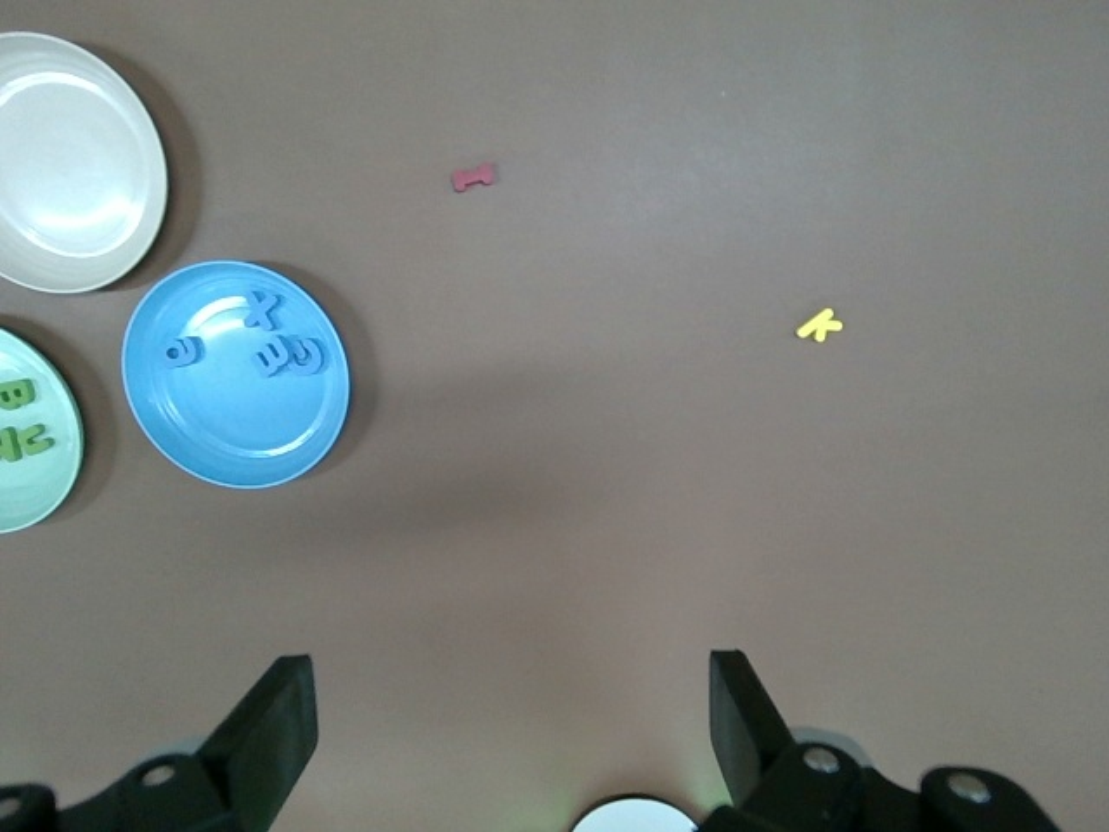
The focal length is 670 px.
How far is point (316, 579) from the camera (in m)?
0.637
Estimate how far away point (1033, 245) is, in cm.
54.6
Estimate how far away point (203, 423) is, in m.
0.598
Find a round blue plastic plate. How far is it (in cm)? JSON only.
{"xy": [236, 377], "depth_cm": 59.0}
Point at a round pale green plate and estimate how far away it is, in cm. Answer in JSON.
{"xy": [40, 420], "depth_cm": 60.2}
